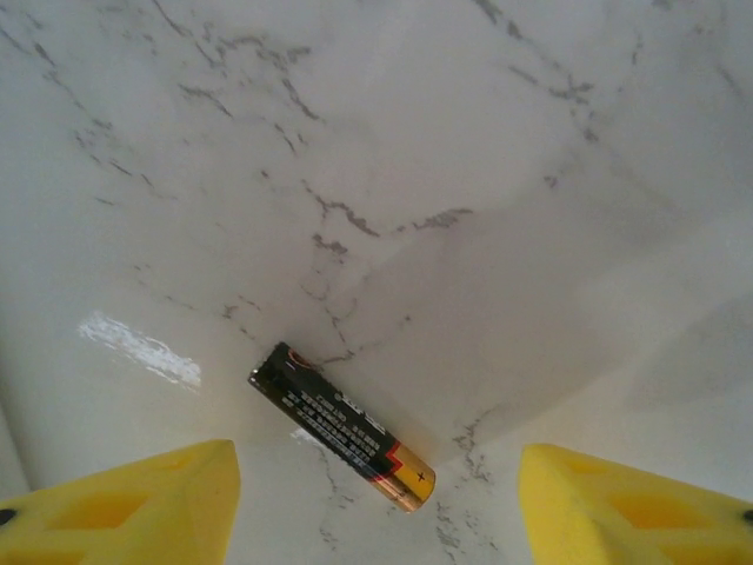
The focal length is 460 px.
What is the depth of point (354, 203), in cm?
8.5
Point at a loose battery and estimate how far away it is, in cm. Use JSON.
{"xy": [342, 427], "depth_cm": 8.8}
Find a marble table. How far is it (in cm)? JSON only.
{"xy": [494, 165], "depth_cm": 8.2}
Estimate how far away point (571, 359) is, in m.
0.092
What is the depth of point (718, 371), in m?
0.091
